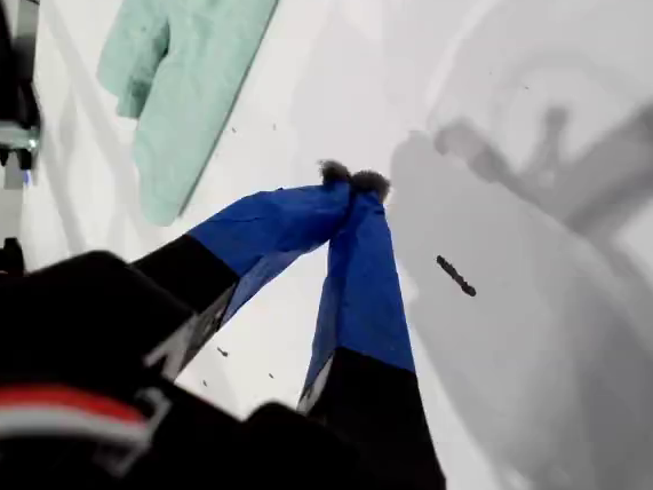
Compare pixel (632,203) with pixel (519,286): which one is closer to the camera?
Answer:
Pixel (632,203).
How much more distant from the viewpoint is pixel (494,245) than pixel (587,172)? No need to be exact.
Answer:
25 mm.
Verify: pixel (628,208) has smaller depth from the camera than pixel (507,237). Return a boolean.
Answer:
True
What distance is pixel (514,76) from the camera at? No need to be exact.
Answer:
171 mm.
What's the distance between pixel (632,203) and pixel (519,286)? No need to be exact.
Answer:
43 mm.
